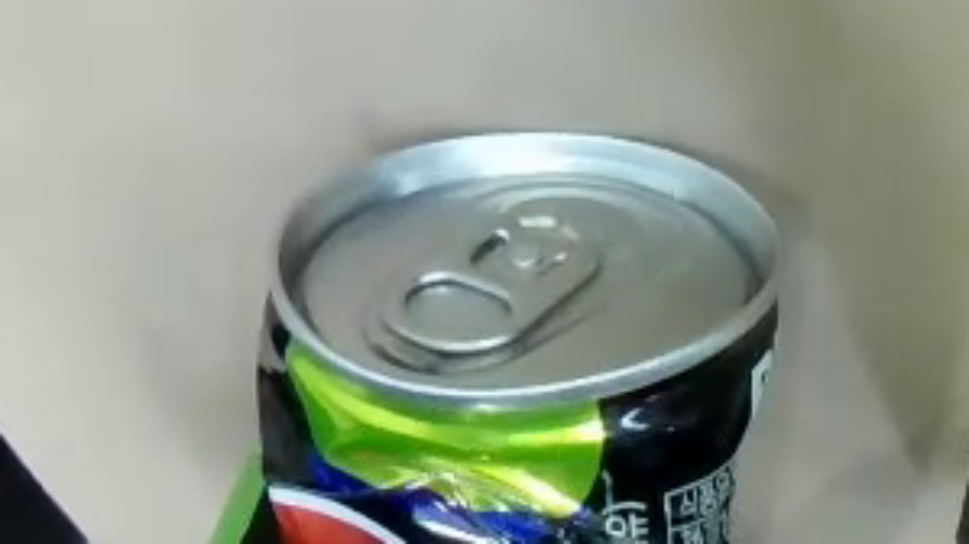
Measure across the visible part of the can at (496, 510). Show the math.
True size ≈ 4.8 cm
Edge pixels: (277, 510), (730, 510)
Apparent size = 730 − 277 = 453 px
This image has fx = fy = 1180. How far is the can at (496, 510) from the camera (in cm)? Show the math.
Depth = focal length × true size / apparent size = 1180 × 4.8 / 453 = 12.5 cm
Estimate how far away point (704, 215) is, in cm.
13.0
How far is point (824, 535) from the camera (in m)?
0.16
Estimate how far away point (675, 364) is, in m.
0.11
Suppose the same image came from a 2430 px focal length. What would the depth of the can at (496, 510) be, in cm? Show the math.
Depth = focal length × true size / apparent size = 2430 × 4.8 / 453 = 25.7 cm
